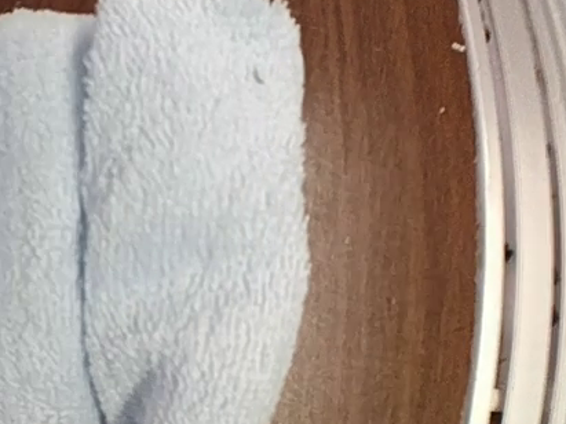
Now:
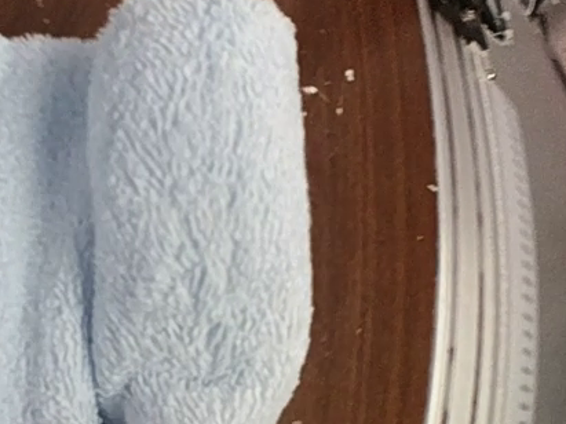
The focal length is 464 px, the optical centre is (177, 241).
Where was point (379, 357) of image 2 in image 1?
[385, 273]
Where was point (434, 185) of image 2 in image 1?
[460, 43]
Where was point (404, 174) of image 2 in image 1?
[406, 35]
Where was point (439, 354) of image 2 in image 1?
[491, 260]
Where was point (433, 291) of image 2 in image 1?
[471, 178]
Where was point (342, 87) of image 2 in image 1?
out of view
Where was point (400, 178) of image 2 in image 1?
[400, 41]
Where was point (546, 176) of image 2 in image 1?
out of view
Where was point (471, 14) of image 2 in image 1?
out of view
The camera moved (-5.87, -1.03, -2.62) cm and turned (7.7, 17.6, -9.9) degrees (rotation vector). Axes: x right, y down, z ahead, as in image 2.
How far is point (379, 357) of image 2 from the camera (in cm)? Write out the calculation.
In image 1: (385, 273)
Lens distortion: too large to triangulate
Depth ≈ 15.6 cm
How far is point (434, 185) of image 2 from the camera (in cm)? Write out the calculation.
In image 1: (460, 43)
Lens distortion: too large to triangulate
Depth ≈ 20.1 cm
